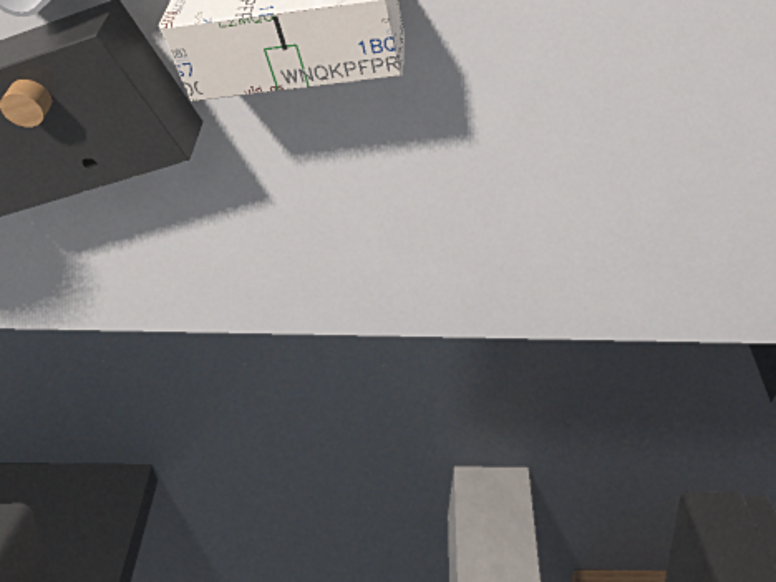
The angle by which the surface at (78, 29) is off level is 90 deg.
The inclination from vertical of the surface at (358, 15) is 90 deg.
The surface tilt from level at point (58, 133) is 0 deg.
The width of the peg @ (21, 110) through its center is 0.5 in.
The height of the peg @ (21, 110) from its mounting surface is 0.3 in.
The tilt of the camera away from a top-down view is 49 deg.
